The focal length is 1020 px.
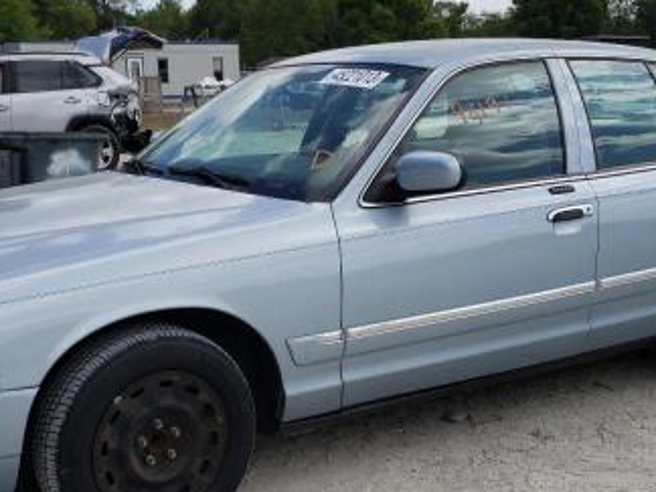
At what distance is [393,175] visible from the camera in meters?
3.63

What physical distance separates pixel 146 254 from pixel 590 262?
1866mm

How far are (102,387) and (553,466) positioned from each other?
1.85 m

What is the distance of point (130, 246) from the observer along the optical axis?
3.22 m

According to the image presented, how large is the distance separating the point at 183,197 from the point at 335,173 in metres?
0.58

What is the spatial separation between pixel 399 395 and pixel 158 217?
110 centimetres

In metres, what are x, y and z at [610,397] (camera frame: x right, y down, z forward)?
(1.29, 0.70, 4.67)

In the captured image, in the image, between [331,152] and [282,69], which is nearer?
[331,152]

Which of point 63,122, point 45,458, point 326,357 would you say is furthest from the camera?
point 63,122

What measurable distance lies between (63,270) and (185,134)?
5.20 feet

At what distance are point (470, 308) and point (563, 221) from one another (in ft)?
1.83

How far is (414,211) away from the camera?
12.0 feet

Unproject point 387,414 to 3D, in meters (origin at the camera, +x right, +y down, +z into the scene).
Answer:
(0.26, 0.74, 4.44)

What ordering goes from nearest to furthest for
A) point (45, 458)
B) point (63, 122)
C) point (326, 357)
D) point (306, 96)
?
point (45, 458)
point (326, 357)
point (306, 96)
point (63, 122)

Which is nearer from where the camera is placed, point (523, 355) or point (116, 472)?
point (116, 472)

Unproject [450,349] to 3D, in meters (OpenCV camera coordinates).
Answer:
(0.45, 0.39, 3.79)

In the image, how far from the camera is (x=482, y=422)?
435cm

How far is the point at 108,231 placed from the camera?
11.0 feet

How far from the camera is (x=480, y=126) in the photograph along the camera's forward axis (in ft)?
13.0

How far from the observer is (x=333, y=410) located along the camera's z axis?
11.8ft

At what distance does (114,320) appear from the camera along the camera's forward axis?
304 cm

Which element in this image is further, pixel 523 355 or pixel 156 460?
pixel 523 355

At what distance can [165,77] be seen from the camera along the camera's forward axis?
6870 centimetres
